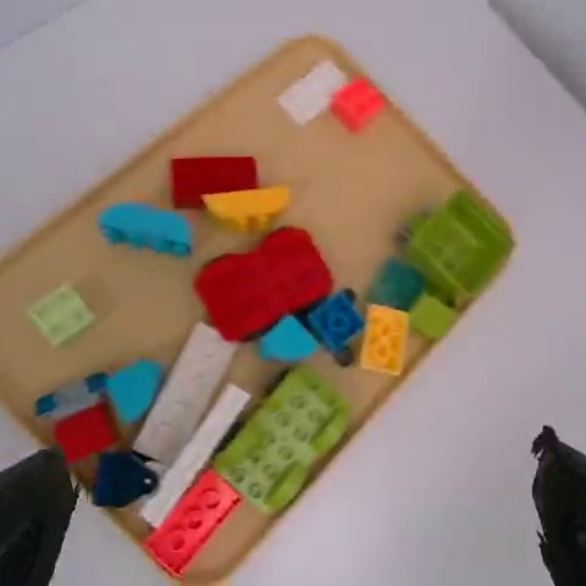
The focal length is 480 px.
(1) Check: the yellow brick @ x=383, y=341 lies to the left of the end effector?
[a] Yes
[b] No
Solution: b
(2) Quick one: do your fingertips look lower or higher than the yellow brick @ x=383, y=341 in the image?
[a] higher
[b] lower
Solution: b
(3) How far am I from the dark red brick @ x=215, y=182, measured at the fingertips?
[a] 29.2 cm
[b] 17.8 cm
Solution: a
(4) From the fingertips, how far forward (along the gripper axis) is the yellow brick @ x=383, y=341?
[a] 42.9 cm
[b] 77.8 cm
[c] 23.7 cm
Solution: c
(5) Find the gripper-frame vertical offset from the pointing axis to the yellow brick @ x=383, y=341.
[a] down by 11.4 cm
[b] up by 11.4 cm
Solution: a
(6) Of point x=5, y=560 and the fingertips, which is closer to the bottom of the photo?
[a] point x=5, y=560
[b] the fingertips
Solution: a
